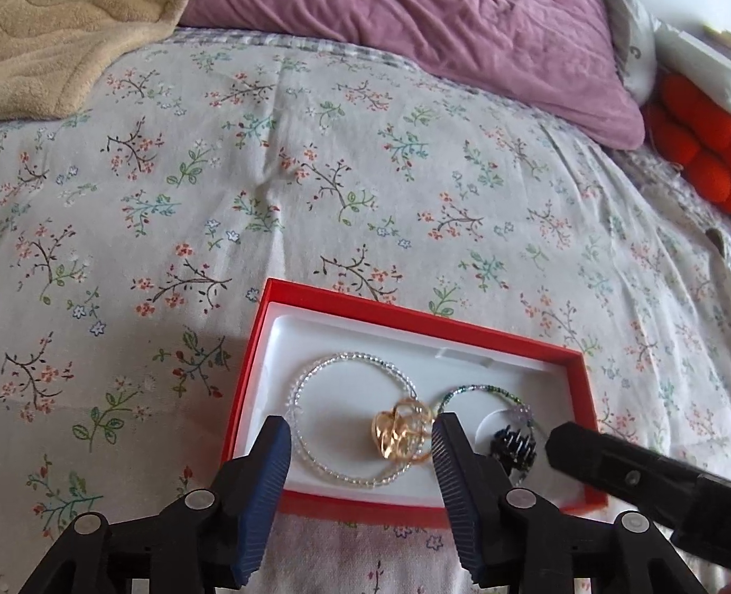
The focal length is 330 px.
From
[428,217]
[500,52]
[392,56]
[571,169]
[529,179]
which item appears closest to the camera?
[428,217]

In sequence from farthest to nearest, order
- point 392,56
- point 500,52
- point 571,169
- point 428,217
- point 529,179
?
point 500,52
point 392,56
point 571,169
point 529,179
point 428,217

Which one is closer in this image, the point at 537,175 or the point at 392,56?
the point at 537,175

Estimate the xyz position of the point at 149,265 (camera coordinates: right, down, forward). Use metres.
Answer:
(-0.134, -0.021, 0.214)

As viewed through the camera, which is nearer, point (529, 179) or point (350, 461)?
point (350, 461)

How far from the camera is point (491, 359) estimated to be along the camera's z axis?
0.199 metres

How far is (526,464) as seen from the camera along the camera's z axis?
16.4 centimetres

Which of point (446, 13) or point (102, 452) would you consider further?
point (446, 13)

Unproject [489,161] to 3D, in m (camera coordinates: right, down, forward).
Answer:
(0.122, -0.135, 0.352)

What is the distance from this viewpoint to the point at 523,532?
0.203ft

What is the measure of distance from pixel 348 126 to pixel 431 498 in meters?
0.287

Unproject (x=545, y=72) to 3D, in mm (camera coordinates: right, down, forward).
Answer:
(291, -369, 504)

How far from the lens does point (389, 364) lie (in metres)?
0.187

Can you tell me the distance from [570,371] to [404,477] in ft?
0.400

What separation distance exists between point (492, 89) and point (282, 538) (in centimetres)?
60.6

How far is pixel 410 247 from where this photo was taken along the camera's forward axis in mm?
286

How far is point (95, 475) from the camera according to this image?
0.452 ft

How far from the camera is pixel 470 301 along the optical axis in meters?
0.271

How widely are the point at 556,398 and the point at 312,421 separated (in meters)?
0.139

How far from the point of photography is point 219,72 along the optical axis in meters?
0.310

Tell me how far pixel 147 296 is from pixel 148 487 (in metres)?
0.110

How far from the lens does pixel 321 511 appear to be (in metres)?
0.142

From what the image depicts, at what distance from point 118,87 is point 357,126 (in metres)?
0.242
